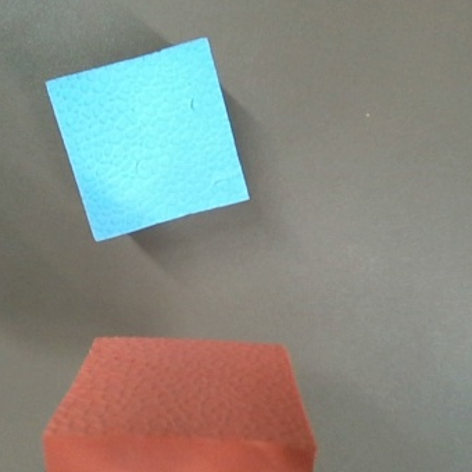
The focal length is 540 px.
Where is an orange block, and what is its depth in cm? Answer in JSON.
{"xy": [181, 444], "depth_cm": 11.4}
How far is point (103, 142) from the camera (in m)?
0.192
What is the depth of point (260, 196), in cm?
25.9
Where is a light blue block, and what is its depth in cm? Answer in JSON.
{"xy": [145, 121], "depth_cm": 19.1}
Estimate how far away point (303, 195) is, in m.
0.260
